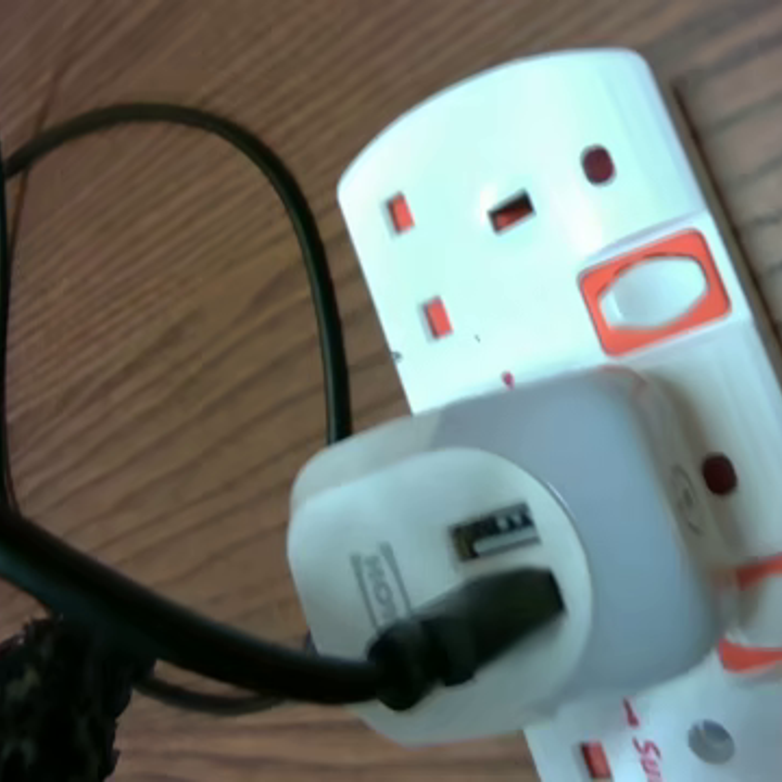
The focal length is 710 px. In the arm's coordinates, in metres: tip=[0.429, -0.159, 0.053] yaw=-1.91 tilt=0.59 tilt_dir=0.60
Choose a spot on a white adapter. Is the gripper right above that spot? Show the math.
White adapter: pixel (535, 476)
Where the gripper would land: (474, 644)
Gap right in the picture ≈ 0.008 m
Gap up in the picture ≈ 0.023 m
Picture right, in the arm's axes = (cos(yaw), sin(yaw)) = (cos(-1.91), sin(-1.91)) = (-0.333, -0.943)
Picture up, in the arm's axes = (-sin(yaw), cos(yaw)) = (0.943, -0.333)
Move = gap right × picture right + gap up × picture up = 0.008 × (-0.333, -0.943) + 0.023 × (0.943, -0.333) = (0.019, -0.015) m
New position = tip + move = (0.429, -0.159) + (0.019, -0.015) = (0.448, -0.174) m
Distance to move = √(0.019² + (-0.015)²) = 0.024 m
Lined up (within 0.02 m)? 0.024 ≥ 0.02, so no
